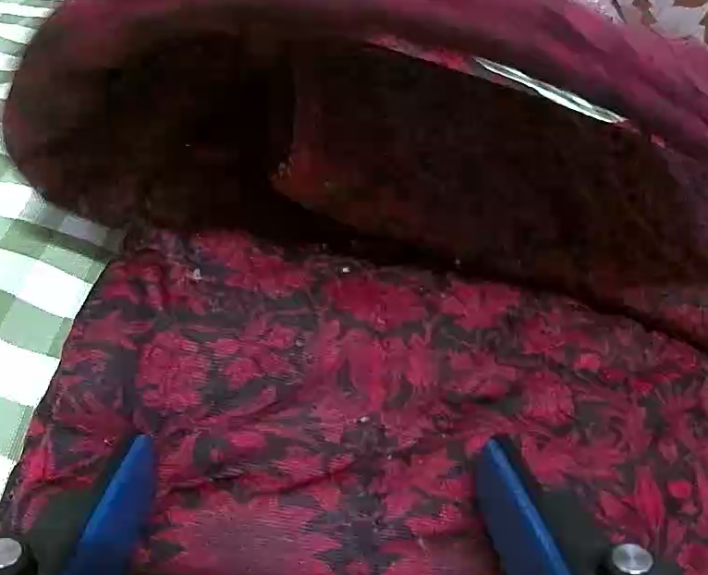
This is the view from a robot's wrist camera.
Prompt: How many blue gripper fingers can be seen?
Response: There are two blue gripper fingers.

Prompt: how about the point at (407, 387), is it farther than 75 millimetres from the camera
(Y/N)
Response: Y

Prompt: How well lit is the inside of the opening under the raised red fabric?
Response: It is very dark and shadowy, so little detail can be made out there.

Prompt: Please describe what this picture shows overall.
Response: A dark red floral fabric item fills most of the view, with its upper part lifted to show a dark opening. It lies beside a green and white checked cloth on the left. Two blue and black gripper fingers reach in from the bottom edge.

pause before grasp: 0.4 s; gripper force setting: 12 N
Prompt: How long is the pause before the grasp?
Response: 0.4 s

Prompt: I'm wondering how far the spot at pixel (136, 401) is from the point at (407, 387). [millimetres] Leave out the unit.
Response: 61

